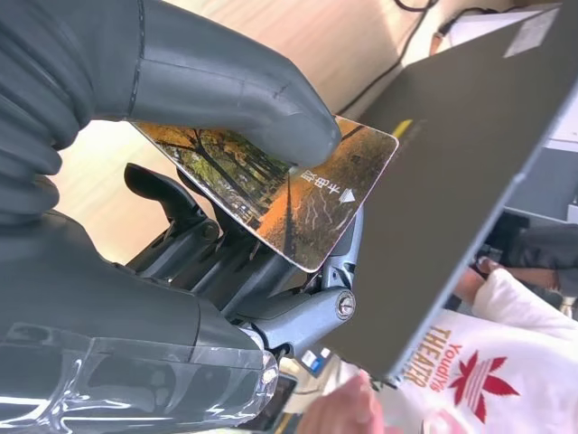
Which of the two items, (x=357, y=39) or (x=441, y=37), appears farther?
(x=441, y=37)

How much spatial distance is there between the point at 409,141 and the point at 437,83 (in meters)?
0.10

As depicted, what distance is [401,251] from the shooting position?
21.3 centimetres

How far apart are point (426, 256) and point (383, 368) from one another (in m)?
0.06

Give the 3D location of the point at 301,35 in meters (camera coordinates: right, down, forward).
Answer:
(0.012, -0.173, 0.373)

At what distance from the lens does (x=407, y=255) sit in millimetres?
207

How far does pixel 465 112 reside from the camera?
280mm

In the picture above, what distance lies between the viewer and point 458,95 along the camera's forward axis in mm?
311

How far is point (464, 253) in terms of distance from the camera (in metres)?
0.18

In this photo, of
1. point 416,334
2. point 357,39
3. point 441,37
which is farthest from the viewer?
point 441,37

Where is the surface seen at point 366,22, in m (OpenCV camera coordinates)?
(0.086, -0.214, 0.422)

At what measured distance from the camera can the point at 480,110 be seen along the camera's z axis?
267 millimetres

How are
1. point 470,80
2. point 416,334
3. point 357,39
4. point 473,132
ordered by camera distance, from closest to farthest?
point 416,334, point 473,132, point 470,80, point 357,39

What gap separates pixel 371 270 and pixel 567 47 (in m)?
0.21

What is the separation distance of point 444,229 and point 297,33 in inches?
10.16

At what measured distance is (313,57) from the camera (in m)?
0.39

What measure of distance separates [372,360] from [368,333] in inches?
0.62

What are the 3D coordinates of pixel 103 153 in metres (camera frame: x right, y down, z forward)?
(-0.130, -0.045, 0.285)

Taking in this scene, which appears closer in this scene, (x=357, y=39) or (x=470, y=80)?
(x=470, y=80)

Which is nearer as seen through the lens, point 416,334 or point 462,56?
point 416,334

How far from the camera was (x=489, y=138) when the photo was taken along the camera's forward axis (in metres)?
0.23

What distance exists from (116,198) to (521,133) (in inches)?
10.98

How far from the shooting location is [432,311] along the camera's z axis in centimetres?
17.0
